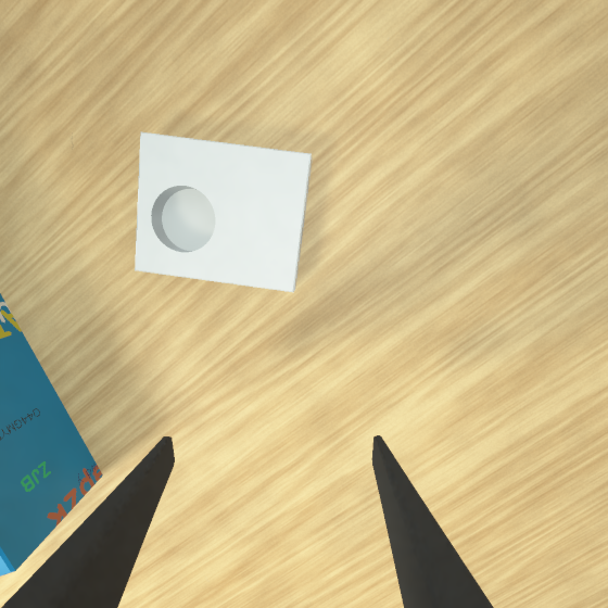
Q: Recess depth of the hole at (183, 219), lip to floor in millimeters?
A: approximately 9 millimeters
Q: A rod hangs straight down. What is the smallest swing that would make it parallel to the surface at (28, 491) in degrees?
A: approximately 0°
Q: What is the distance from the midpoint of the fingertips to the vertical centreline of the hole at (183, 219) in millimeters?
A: approximately 86 millimeters
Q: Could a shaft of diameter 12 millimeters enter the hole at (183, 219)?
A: yes
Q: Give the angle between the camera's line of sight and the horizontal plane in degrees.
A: approximately 79°
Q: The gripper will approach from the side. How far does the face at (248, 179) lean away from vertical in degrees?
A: approximately 90°
